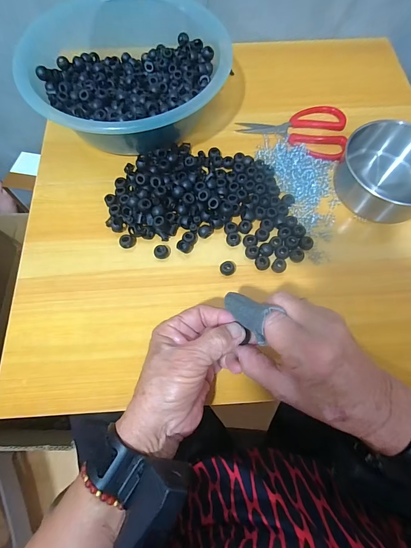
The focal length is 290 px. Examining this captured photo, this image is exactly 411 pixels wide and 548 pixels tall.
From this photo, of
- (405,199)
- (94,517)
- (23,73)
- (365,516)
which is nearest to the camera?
(94,517)

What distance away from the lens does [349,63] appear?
530 mm

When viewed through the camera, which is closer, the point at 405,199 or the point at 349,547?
the point at 349,547

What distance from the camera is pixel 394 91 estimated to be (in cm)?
50.3

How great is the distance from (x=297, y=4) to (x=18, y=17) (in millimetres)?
457

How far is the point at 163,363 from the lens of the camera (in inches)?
9.71

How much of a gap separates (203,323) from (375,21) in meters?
0.636

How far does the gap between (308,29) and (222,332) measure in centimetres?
58.5

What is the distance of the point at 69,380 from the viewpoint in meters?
0.321

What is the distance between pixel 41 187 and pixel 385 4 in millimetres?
648

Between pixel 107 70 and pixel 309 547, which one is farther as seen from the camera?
pixel 107 70

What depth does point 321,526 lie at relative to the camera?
0.819 feet

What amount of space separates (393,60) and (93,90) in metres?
0.521

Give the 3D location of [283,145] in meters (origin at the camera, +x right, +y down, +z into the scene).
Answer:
(0.116, -0.190, 0.435)

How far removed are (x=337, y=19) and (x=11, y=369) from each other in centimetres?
73.8

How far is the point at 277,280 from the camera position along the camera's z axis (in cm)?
36.5

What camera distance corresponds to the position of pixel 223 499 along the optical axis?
292 millimetres

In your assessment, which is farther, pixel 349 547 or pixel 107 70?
pixel 107 70

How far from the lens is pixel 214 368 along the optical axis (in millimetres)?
311

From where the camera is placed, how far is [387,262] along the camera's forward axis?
37.7 centimetres

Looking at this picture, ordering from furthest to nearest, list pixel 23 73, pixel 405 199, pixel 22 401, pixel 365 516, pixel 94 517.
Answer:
pixel 405 199 > pixel 23 73 > pixel 22 401 > pixel 365 516 > pixel 94 517

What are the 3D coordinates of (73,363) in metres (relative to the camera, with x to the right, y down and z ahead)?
(-0.147, 0.098, 0.325)

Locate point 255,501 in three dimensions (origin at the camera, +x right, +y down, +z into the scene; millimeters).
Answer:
(46, 213, 278)
